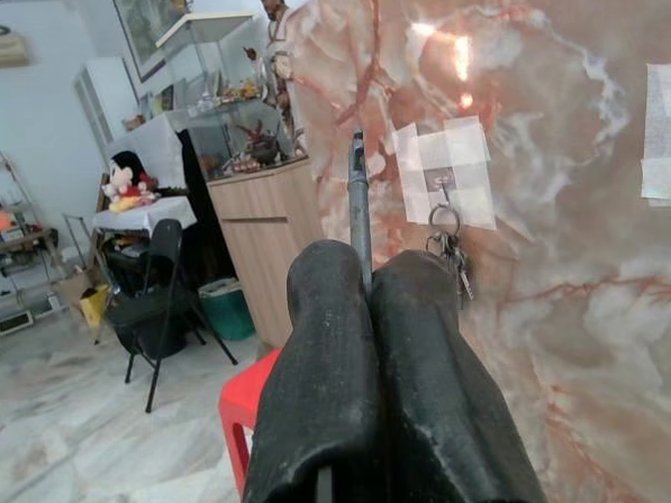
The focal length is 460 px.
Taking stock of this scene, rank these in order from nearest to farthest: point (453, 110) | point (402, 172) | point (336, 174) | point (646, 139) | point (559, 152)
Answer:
point (646, 139)
point (559, 152)
point (453, 110)
point (402, 172)
point (336, 174)

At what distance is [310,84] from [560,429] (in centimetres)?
46.5

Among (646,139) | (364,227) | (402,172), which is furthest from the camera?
(402,172)

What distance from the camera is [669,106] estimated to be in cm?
29.8

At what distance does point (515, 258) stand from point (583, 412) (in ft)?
0.490

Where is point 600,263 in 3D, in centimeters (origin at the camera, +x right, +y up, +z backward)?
(21.0, -1.0, -35.4)

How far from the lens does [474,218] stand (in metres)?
0.429

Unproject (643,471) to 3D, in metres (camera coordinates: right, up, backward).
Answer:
(0.257, -0.184, -0.371)

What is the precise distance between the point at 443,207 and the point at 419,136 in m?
0.075

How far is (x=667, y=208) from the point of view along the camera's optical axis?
31.2 cm

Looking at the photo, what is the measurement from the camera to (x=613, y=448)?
38.6cm

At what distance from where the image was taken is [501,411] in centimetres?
6.3

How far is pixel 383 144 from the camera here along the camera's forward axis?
0.491 meters

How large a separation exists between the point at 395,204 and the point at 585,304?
214 mm

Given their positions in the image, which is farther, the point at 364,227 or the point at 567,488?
the point at 567,488

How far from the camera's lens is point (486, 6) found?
0.371 meters

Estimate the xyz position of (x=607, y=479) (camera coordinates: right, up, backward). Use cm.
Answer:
(24.3, -20.4, -39.6)

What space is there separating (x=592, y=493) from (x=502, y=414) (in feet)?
1.496

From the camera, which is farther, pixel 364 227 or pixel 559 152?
pixel 559 152

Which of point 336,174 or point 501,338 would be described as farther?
point 336,174

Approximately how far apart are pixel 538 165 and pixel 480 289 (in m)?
0.134

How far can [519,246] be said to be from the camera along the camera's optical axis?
40.2 cm

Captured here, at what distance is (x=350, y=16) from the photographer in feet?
1.578
